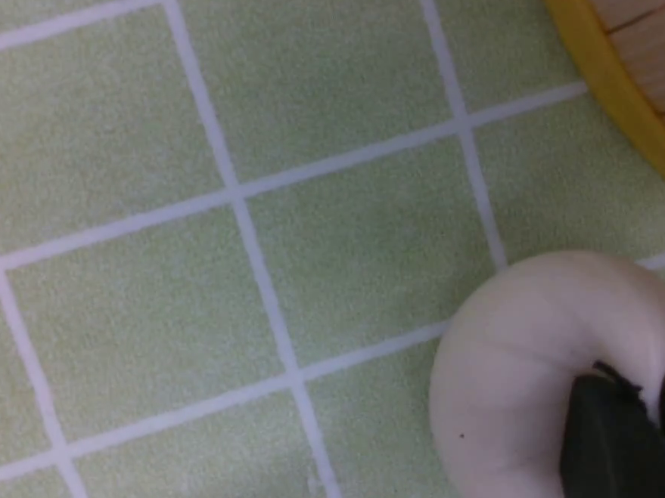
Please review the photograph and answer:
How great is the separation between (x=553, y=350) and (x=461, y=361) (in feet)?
0.055

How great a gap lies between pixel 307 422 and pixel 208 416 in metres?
0.020

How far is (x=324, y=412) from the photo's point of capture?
5.51 inches

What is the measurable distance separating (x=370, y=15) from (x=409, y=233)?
0.044 meters

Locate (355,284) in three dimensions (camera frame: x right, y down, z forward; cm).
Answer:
(0.5, 0.7, 13.8)

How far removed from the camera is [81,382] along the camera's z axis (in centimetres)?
13.6

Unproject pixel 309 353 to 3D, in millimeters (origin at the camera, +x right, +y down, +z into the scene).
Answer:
(-5, 21, 139)

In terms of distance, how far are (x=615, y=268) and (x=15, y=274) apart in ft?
0.367

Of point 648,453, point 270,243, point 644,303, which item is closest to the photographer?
point 648,453

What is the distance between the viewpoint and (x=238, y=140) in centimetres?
13.4

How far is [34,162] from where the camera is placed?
0.132 metres

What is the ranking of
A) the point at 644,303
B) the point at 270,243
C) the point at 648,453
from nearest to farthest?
1. the point at 648,453
2. the point at 644,303
3. the point at 270,243

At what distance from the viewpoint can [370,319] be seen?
13.9cm

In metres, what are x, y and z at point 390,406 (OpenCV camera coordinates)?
(0.012, 0.033, 0.141)

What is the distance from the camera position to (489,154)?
13.8cm

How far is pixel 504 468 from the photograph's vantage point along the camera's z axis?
118mm

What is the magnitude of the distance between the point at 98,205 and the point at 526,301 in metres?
0.082

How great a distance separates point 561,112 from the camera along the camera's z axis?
0.453 ft

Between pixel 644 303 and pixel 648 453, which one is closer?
pixel 648 453

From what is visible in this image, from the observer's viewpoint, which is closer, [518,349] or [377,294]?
[518,349]

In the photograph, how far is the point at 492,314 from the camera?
4.79 inches

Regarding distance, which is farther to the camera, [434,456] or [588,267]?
[434,456]

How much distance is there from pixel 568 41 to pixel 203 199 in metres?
0.078
